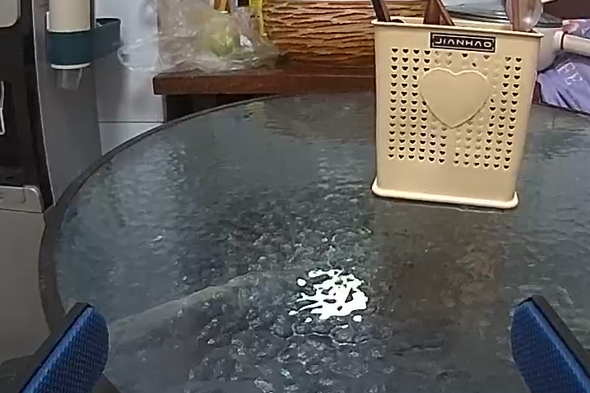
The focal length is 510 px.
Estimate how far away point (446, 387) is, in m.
0.235
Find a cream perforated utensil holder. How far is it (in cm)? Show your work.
Position in the image: (456, 90)
Edge pixels: (376, 104), (527, 118)
Apparent size = √((527 - 376)² + (118 - 104)²) = 152 px
Actual size ≈ 12.9 cm
Distance from the camera = focal length × actual size / apparent size = 510 × 12.9 / 152 = 43.3 cm
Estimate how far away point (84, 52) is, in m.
0.843
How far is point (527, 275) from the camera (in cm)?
32.9
